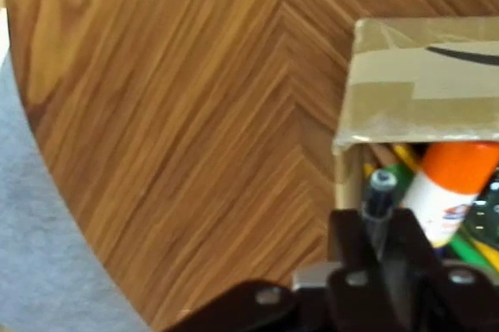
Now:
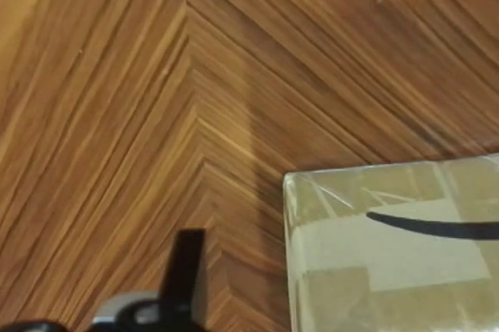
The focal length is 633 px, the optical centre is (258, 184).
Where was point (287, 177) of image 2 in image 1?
[359, 22]
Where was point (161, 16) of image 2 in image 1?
out of view
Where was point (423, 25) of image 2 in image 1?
out of view
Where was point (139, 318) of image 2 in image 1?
on the gripper
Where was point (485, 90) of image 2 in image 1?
out of view
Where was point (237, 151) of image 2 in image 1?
out of view
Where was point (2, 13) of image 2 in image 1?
out of view
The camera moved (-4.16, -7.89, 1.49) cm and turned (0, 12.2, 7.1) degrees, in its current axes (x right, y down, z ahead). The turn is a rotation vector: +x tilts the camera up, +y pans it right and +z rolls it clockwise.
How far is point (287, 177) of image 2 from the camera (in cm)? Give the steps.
In image 1: (359, 22)
Lens distortion: small
Corrected for the turn = (359, 22) rotated by (0, -12.2, -7.1) degrees = (203, 20)
Parallax in y = 20 − 177 = -157 px
Pixels from centre = 20 − 184 = -164 px
Depth = (focal length × move down − pixels from centre × move ahead) / parallax = (633 × (-7.89) − (-164) × 1.49) / (-157) = (-4994.37 − (-244.36)) / (-157) = -4750.01 / (-157) = 30.3 cm
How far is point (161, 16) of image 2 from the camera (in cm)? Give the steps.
In image 1: out of view, so can't triangulate
Depth by eye ≈ 25.0 cm
